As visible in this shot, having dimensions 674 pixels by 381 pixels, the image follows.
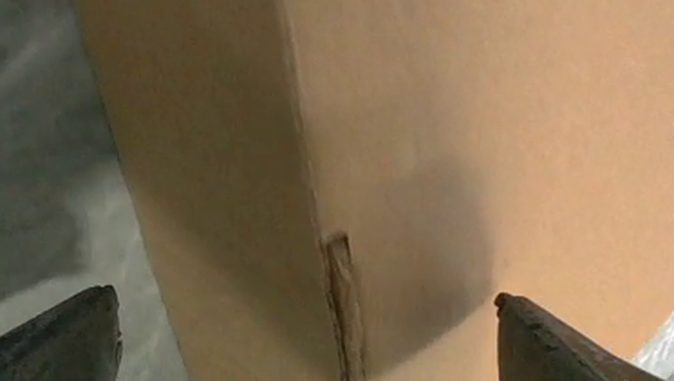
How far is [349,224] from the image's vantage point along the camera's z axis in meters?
0.122

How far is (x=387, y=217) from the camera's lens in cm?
12.7

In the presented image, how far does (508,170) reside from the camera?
5.81 inches

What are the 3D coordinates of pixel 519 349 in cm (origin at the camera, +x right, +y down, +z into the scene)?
(3.0, 2.6, 12.9)

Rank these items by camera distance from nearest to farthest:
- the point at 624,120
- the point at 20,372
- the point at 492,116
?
1. the point at 20,372
2. the point at 492,116
3. the point at 624,120

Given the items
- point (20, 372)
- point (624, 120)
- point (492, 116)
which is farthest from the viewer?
point (624, 120)

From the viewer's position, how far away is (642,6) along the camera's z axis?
161 mm

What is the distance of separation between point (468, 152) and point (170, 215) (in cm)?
6.0

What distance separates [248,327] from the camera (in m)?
0.155

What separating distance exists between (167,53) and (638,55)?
102 millimetres

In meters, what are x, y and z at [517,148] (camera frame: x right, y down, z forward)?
(0.034, -0.008, 0.147)

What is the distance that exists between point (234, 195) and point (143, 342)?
0.069m

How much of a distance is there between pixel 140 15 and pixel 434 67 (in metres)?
0.047

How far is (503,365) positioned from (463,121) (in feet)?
0.148

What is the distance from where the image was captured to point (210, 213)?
14.1 cm

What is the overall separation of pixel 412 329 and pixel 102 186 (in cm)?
6.9

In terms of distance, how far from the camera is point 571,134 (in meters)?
0.160

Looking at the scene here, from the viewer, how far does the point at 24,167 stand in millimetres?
146

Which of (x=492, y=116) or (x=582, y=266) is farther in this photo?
(x=582, y=266)

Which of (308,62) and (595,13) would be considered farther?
(595,13)

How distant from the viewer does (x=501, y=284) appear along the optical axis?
16.2cm

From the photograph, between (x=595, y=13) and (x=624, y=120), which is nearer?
(x=595, y=13)

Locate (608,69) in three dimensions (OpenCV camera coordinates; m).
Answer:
(0.056, -0.025, 0.160)
